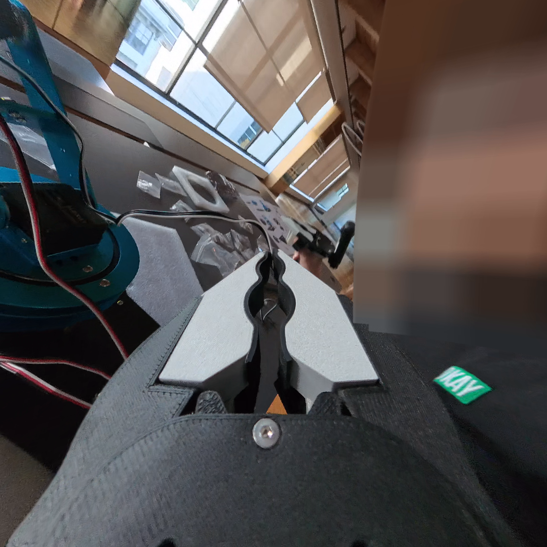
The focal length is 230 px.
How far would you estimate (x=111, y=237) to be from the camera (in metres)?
0.197

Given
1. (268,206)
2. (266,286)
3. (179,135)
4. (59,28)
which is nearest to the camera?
(266,286)

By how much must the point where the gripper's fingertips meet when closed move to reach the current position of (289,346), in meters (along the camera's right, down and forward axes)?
(0.006, 0.038, -0.078)

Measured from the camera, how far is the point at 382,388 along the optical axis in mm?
62

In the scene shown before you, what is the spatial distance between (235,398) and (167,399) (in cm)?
25.1

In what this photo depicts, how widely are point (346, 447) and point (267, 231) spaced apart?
78.5 cm

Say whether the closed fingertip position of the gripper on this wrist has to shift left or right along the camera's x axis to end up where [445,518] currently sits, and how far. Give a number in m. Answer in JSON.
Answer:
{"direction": "right", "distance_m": 0.030}

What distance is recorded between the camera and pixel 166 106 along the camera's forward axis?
3396 mm

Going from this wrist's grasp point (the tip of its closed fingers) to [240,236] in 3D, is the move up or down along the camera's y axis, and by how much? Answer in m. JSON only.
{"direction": "up", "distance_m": 0.082}

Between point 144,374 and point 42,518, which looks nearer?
point 42,518

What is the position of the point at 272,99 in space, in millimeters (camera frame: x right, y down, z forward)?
(-15, -3558, 4679)

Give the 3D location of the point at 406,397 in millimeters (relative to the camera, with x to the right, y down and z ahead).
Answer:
(35, 33, 60)

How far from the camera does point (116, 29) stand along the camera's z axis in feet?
7.074

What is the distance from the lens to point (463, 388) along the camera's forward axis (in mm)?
229

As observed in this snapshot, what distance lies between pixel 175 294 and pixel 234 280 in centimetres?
23.8

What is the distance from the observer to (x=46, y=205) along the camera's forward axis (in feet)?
0.462

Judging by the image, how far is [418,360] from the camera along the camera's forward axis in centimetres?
29.1

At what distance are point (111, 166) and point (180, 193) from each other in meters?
0.134

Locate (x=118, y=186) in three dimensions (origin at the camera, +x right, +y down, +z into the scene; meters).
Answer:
(-0.250, -0.141, 0.370)

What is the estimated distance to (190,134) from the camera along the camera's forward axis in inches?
161.54

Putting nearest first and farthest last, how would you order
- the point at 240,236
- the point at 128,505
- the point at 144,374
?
the point at 128,505 → the point at 144,374 → the point at 240,236

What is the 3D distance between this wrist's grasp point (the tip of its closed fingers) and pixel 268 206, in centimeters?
88.3

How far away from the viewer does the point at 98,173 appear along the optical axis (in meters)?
0.353

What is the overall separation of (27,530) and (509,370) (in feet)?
1.069

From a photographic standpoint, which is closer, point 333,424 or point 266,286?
point 333,424

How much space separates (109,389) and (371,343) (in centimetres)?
7.8

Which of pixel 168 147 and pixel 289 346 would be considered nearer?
pixel 289 346
